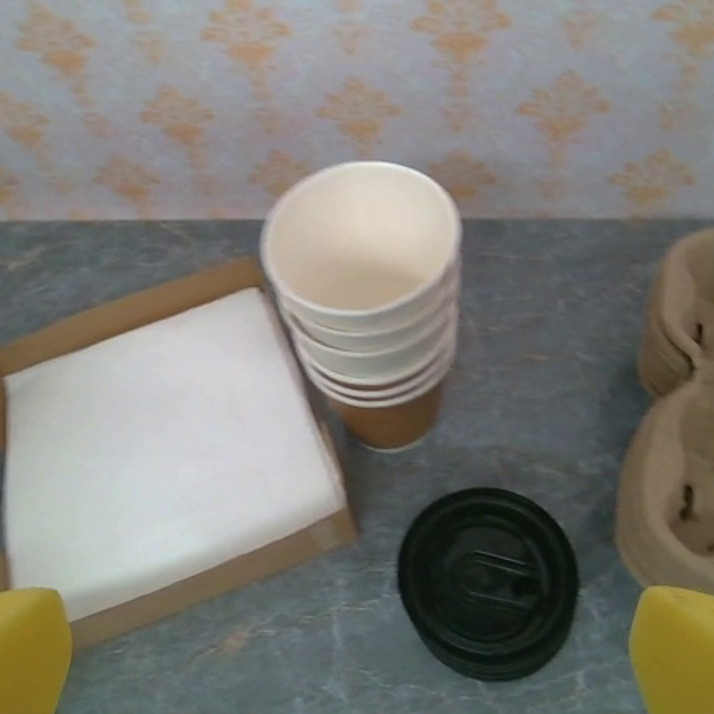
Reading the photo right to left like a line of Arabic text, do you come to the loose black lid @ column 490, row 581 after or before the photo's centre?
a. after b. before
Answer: b. before
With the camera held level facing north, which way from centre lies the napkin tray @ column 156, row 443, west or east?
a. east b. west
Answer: b. west
